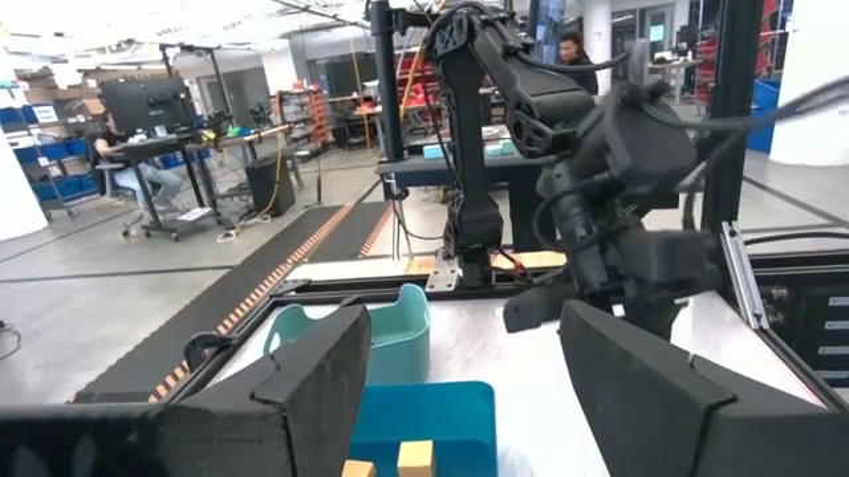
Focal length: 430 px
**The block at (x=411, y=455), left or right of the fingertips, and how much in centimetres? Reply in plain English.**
From here, 2.6 centimetres left.

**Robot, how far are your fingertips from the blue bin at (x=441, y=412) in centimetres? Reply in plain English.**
36.9 centimetres from the fingertips.

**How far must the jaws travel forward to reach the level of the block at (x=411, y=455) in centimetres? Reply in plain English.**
21.0 centimetres.

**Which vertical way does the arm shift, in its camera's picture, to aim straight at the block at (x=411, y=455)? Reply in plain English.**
Go down to aim at the block at (x=411, y=455).

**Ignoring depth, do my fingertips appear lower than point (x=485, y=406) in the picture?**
No.

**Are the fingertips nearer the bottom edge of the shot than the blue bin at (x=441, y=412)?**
No.

